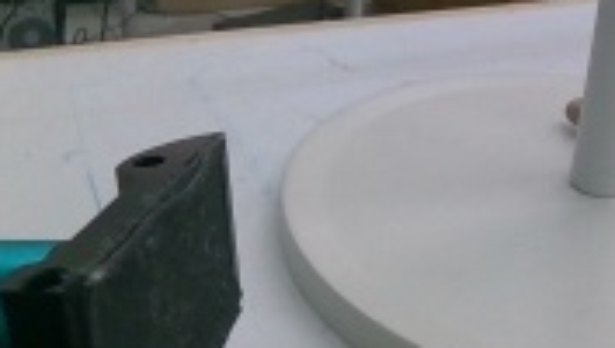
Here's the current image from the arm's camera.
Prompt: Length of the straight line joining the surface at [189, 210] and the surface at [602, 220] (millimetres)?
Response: 171 mm

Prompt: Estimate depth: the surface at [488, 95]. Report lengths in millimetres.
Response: 315 mm

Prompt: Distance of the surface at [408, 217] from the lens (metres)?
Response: 0.231 m

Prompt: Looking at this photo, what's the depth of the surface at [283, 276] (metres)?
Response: 0.228 m

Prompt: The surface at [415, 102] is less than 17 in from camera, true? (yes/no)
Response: yes

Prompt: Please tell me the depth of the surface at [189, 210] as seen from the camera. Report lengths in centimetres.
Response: 9.1 cm

